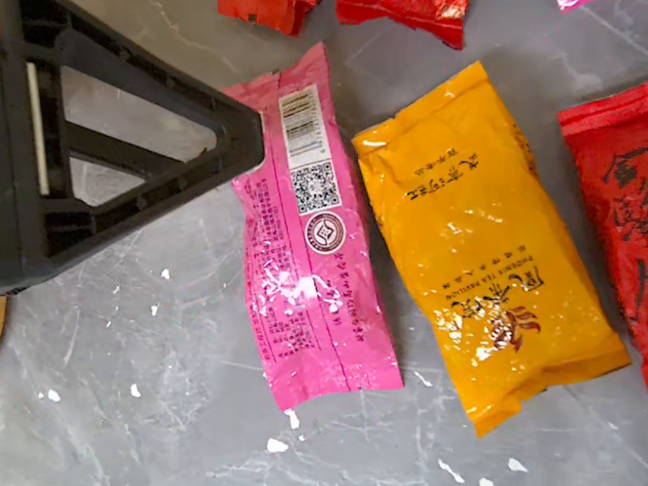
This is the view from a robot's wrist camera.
Q: real length of the yellow sachet? (in mm)
A: 105
Q: Depth-wise, which is further back, the yellow sachet or the pink tea bag at (326, 348)?
A: pink tea bag
